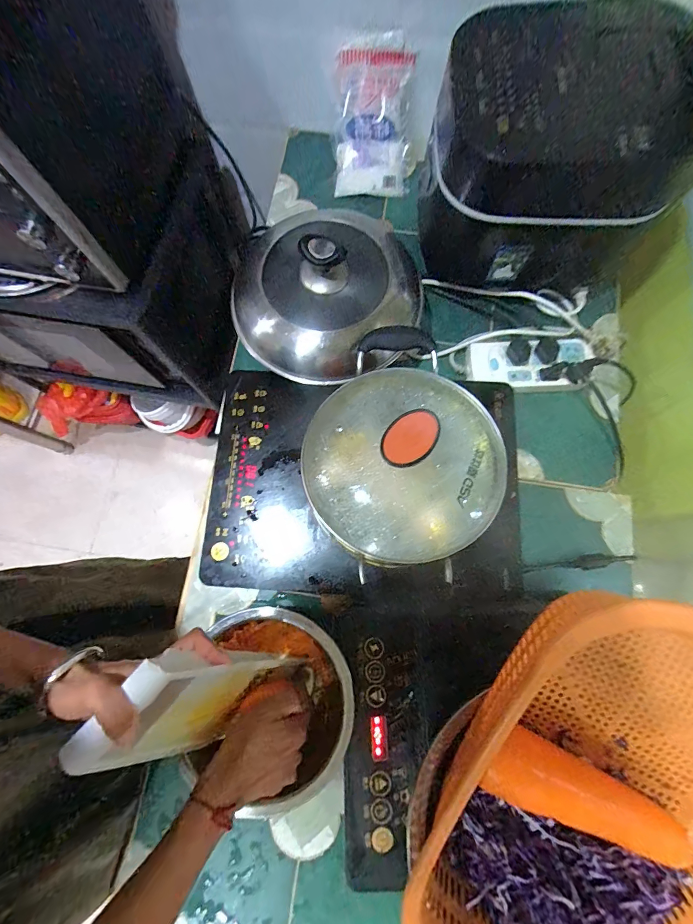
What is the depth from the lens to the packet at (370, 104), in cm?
59.7
